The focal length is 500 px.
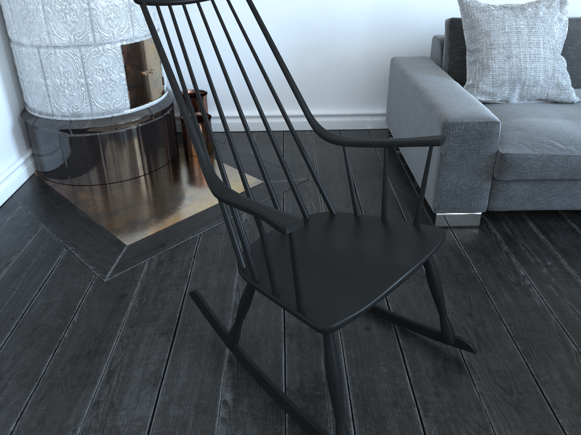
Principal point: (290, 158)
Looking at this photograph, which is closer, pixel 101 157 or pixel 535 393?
pixel 535 393

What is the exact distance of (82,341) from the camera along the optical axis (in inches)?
60.4

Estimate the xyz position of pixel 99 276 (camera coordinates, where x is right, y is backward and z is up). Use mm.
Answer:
(-696, -1821, -431)

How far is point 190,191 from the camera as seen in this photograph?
7.86 ft

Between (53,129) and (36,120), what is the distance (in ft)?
0.37

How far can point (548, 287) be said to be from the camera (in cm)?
173

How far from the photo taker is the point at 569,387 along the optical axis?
136 cm

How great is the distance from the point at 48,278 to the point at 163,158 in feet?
3.14

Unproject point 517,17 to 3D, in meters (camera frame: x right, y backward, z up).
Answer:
(1.03, -2.28, 0.64)

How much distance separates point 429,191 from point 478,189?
19 centimetres

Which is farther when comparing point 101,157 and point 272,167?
point 272,167

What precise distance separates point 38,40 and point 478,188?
1.97m

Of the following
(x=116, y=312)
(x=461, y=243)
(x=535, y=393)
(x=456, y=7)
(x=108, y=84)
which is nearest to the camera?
(x=535, y=393)

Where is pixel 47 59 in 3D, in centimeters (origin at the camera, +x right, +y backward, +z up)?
(-108, -223, 44)

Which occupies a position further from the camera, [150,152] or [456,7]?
[456,7]

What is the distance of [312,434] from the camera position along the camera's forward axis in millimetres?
1220

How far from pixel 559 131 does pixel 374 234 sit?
1.10 m

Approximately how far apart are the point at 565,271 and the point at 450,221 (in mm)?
449

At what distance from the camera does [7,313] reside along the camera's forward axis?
1.65 metres

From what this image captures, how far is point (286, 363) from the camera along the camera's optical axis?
145cm

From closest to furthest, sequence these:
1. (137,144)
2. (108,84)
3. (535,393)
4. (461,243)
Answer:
(535,393), (461,243), (108,84), (137,144)

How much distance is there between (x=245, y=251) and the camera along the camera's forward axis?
122 centimetres

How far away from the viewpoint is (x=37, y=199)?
2.35 meters
